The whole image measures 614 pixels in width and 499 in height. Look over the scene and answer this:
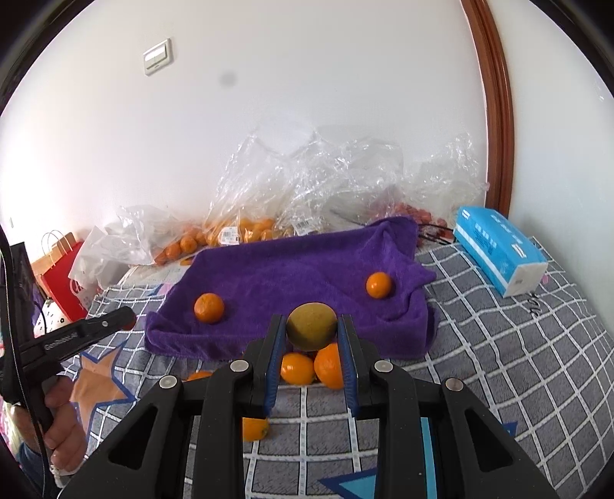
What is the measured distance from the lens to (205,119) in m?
0.431

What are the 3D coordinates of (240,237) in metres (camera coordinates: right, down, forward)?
(-0.139, -0.048, 0.447)

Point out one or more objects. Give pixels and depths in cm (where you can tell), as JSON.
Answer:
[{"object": "small orange", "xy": [378, 285], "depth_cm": 27.5}, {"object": "yellow-green fruit", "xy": [312, 331], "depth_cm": 11.8}, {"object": "purple towel", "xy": [292, 273], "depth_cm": 36.0}, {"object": "red paper bag", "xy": [61, 280]}, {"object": "blue tissue pack", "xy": [499, 250], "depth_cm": 23.5}]

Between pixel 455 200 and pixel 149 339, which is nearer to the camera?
pixel 149 339

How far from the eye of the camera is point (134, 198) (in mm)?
531

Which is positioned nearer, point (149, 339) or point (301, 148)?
point (149, 339)

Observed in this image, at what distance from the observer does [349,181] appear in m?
0.366

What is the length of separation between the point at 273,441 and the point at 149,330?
203 mm

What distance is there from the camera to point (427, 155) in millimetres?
454

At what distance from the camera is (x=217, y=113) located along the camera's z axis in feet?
1.395

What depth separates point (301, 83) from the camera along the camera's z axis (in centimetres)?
39.2

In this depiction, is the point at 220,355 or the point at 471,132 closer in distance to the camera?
the point at 220,355

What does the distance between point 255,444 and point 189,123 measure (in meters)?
0.607

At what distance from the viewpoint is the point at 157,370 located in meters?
0.231

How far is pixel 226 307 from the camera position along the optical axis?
1.033 feet

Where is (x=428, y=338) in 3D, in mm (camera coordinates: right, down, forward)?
(121, 79, 214)

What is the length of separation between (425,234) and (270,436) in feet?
1.220

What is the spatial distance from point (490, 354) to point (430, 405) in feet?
0.619
